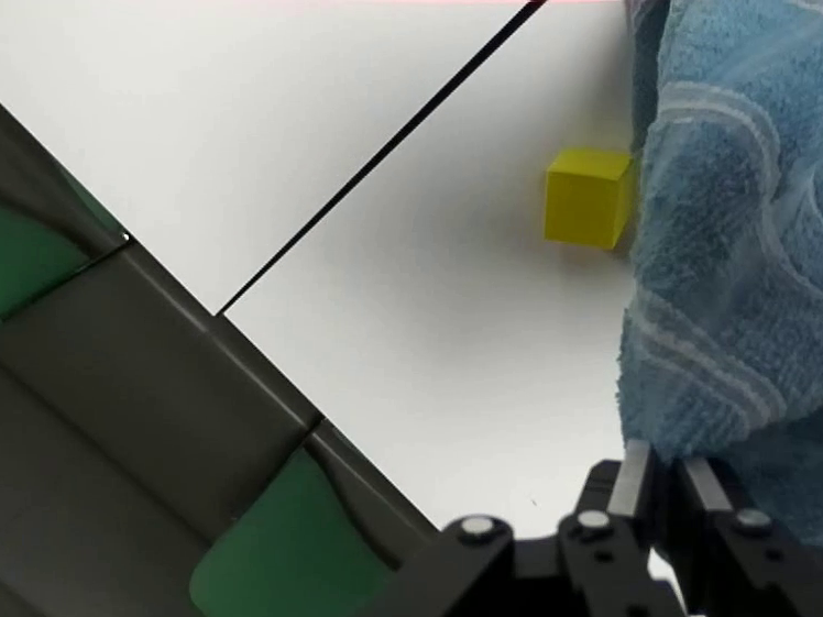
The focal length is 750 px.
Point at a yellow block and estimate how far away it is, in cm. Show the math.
Location: (588, 198)
Edges: (586, 246), (592, 149)
Span in pixels = √((592 − 586)² + (246 − 149)²) = 97 px
Physical span ≈ 6.5 cm
Depth = focal length × physical span / span in pixels = 750 × 6.5 / 97 = 50.3 cm
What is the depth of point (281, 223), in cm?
63.6
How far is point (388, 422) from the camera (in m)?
0.73
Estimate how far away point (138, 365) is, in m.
1.29
